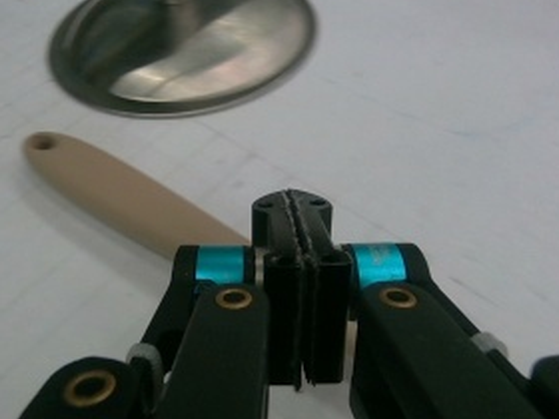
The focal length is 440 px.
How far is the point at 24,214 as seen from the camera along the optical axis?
0.529ft

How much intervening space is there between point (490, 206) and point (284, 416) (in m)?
0.106

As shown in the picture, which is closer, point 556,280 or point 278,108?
point 556,280

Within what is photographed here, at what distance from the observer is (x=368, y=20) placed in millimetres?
241

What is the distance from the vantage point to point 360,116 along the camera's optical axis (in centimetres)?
19.5

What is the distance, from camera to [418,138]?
187 millimetres

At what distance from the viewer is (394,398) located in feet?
0.205

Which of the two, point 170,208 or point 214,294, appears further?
point 170,208

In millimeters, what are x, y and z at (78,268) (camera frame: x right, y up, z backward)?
(-71, -21, -148)

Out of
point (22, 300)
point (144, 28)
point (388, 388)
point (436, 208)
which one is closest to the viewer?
point (388, 388)

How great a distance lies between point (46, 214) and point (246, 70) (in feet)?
0.364

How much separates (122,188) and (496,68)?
181 mm

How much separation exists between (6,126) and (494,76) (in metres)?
0.229

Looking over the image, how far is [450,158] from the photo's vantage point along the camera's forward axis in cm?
18.0

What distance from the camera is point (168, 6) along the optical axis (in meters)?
0.240

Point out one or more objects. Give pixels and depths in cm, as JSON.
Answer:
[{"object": "matt wooden handle", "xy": [120, 200], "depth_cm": 15.2}]

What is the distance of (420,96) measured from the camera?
203mm

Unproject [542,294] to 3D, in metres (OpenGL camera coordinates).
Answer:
(0.083, -0.027, -0.145)
